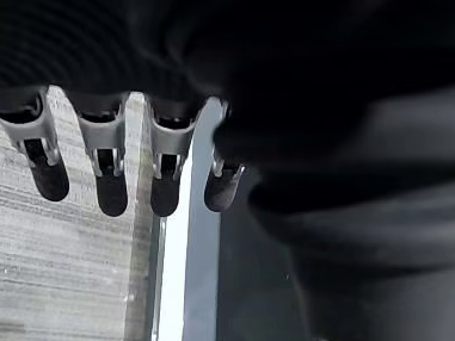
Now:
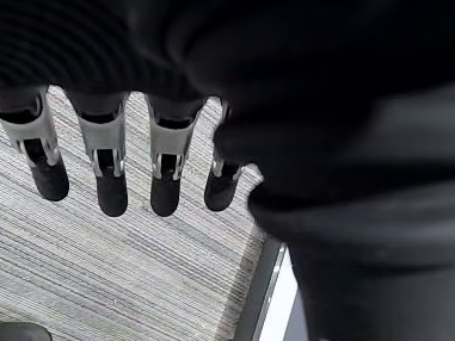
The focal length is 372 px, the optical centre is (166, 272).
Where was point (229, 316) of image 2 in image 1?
[135, 253]
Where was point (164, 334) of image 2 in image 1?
[70, 289]
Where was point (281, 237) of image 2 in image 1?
on the gripper
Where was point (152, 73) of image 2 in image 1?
on the gripper
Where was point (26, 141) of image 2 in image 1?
on the gripper
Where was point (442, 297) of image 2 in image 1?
on the gripper
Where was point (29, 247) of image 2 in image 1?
out of view
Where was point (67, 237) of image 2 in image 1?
out of view
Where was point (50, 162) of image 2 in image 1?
on the gripper
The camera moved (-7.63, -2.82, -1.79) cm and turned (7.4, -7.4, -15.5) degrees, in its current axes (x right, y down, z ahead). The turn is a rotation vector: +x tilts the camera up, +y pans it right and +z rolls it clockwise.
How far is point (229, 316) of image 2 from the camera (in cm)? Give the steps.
In image 1: (135, 253)
Lens distortion: small
Without the rotation = (135, 253) rotated by (-7.4, 7.4, 15.5) degrees = (182, 299)
Disparity in x = 182 - 229 = -47 px
Pixels from centre = 182 - 166 = 16 px
Depth = (focal length * move right - pixels from centre * move ahead) / disparity = (372 * (-7.63) - 16 * (-1.79)) / (-47) = (-2838.36 - (-28.64)) / (-47) = -2809.72 / (-47) = 59.8 cm
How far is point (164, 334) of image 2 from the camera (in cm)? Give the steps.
In image 1: (70, 289)
Lens distortion: small
Without the rotation = (70, 289) rotated by (-7.4, 7.4, 15.5) degrees = (111, 316)
Disparity in x = 111 - 164 = -53 px
Pixels from centre = 111 - 166 = -55 px
Depth = (focal length * move right - pixels from centre * move ahead) / disparity = (372 * (-7.63) - (-55) * (-1.79)) / (-53) = (-2838.36 - 98.45) / (-53) = -2936.81 / (-53) = 55.4 cm
